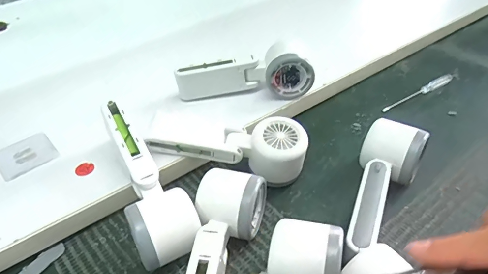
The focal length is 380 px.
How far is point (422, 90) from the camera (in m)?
0.502
